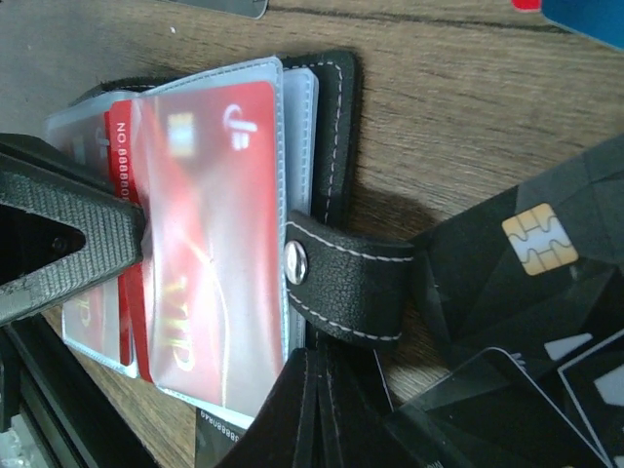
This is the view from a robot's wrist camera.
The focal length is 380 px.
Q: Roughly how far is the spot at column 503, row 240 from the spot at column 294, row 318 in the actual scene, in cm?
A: 5
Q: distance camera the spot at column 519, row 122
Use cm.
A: 7
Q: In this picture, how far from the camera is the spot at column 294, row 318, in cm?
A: 9
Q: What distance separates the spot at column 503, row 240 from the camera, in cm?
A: 7
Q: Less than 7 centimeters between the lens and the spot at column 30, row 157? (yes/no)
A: No
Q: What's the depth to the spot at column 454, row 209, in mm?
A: 76
